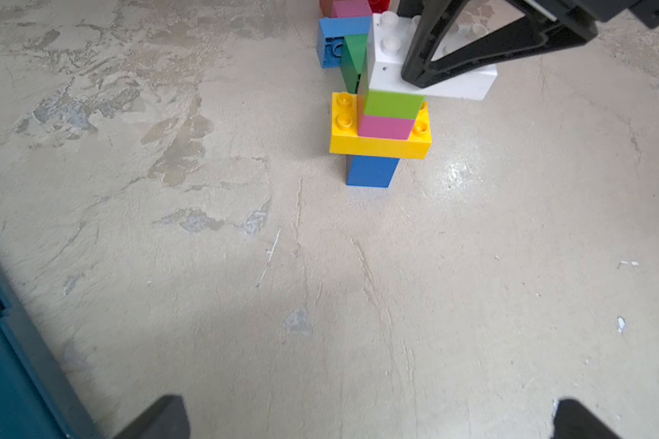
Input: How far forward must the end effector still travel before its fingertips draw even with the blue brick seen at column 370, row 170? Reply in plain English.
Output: The blue brick seen at column 370, row 170: 18.3 cm.
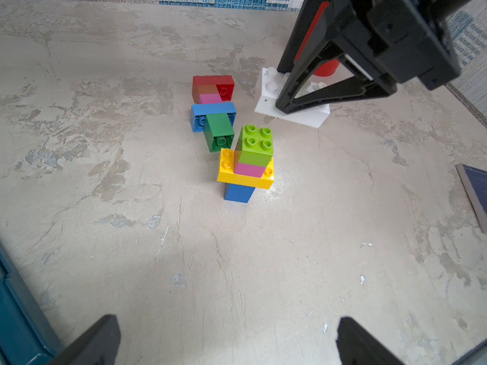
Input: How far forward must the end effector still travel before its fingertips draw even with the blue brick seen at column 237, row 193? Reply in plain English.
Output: The blue brick seen at column 237, row 193: 19.3 cm.
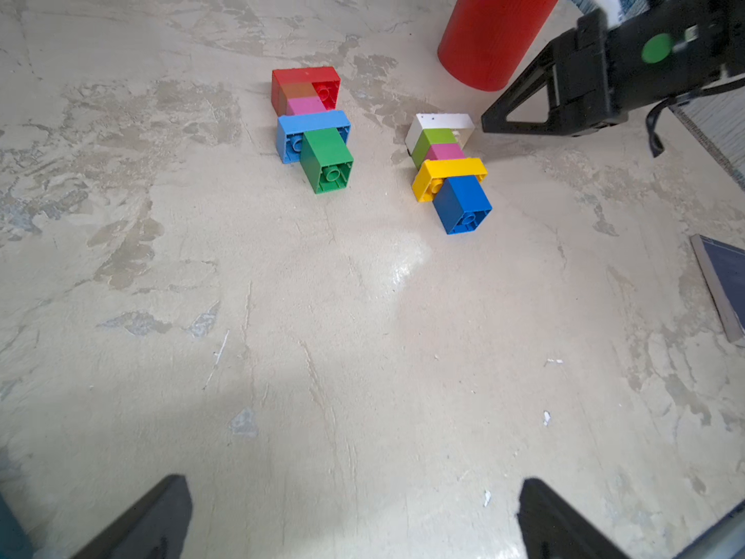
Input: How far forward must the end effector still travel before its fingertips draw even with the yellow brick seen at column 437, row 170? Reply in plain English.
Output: The yellow brick seen at column 437, row 170: 26.3 cm.
